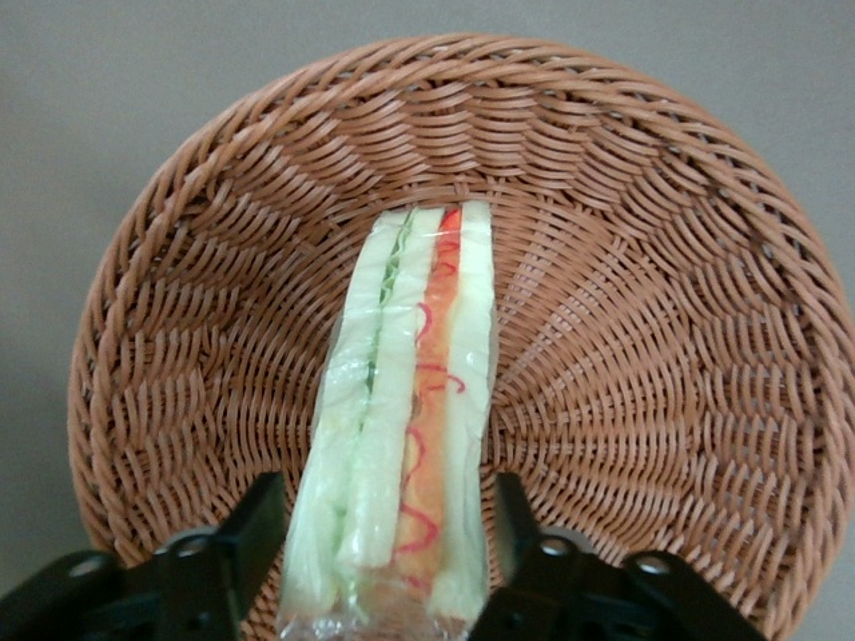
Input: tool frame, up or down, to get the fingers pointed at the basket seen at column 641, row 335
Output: Up
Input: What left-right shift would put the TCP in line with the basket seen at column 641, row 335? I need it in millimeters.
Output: Right by 103 mm
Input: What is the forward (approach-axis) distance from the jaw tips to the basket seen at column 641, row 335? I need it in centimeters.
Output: 6.6 cm
